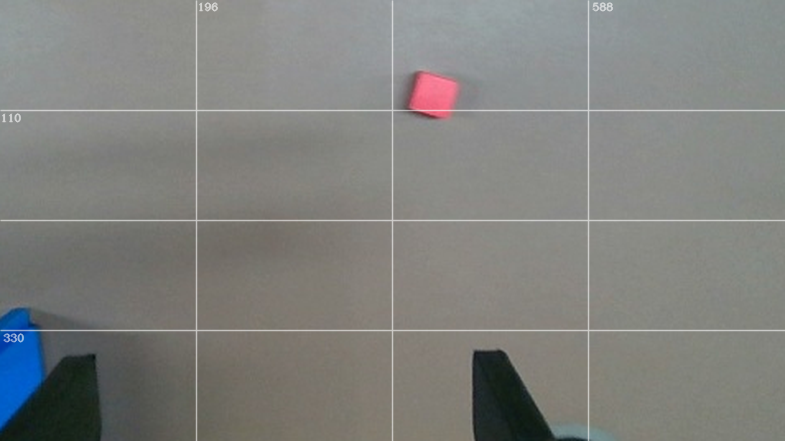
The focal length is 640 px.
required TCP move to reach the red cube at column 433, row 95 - right: 0.109 m; up: 0.046 m; forward: 0.414 m
